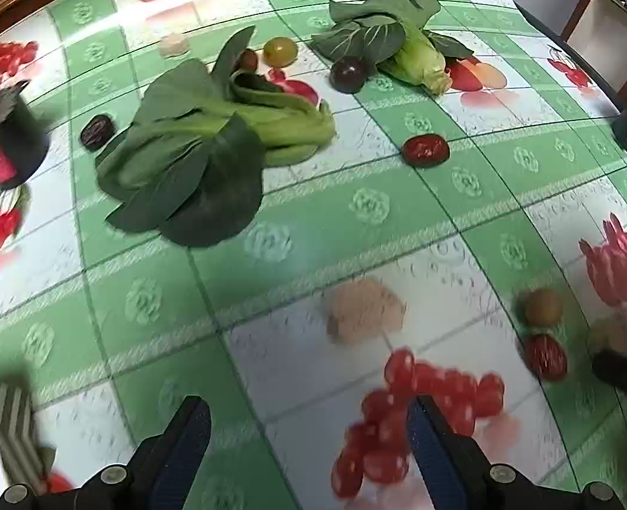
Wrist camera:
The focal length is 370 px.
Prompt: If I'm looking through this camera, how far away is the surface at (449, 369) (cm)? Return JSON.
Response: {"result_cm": 15.7}

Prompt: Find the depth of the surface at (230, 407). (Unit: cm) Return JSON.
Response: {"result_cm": 14.4}

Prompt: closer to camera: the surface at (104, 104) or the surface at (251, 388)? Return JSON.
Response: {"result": "surface at (251, 388)"}

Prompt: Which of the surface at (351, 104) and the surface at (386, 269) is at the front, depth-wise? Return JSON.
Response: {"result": "surface at (386, 269)"}

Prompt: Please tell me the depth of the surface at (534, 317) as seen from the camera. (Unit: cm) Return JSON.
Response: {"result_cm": 15.9}

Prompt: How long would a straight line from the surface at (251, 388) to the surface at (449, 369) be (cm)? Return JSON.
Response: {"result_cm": 9.2}

